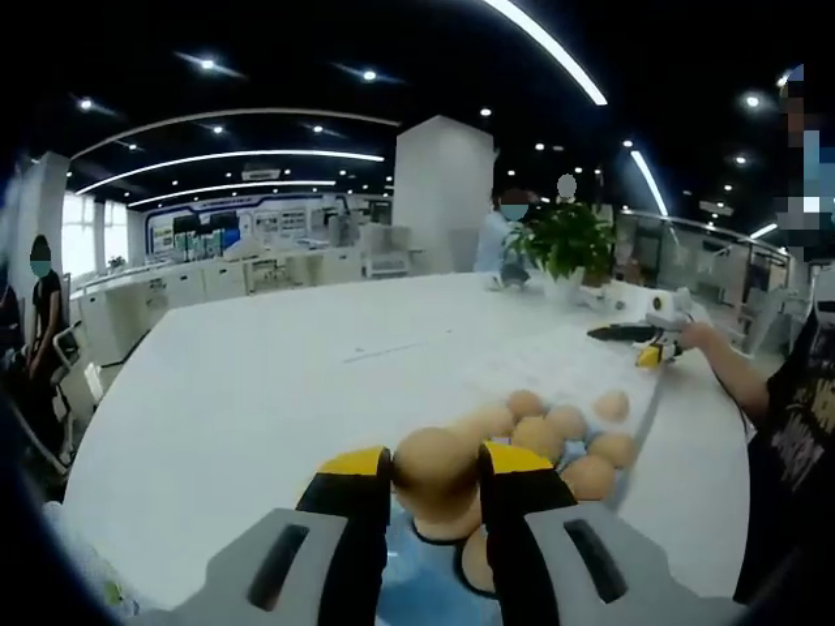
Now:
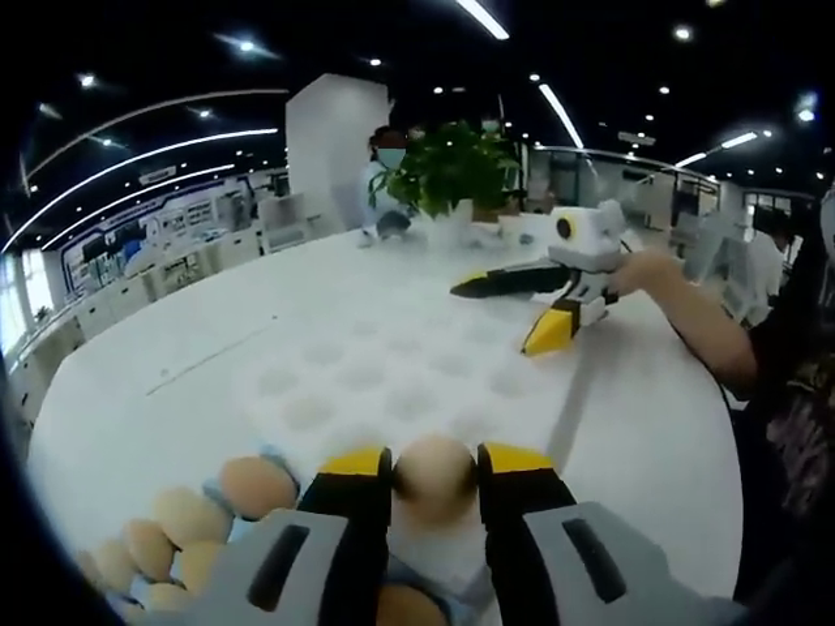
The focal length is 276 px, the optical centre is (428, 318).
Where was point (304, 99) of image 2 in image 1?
[416, 136]
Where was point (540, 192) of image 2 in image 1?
[624, 257]
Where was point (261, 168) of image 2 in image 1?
[360, 192]
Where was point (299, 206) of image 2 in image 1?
[403, 238]
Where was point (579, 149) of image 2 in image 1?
[664, 216]
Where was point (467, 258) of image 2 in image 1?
[578, 314]
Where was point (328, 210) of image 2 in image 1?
[432, 248]
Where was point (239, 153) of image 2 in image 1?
[342, 172]
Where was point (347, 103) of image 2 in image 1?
[456, 147]
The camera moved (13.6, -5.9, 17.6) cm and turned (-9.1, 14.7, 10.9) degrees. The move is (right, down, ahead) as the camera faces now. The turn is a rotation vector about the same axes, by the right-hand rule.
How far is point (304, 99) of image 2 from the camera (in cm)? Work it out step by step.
Match in image 1: (416, 136)
Lens distortion: too large to triangulate
Depth ≈ 247.5 cm
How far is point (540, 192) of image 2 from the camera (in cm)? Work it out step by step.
Match in image 1: (624, 257)
Lens distortion: too large to triangulate
Depth ≈ 486.9 cm
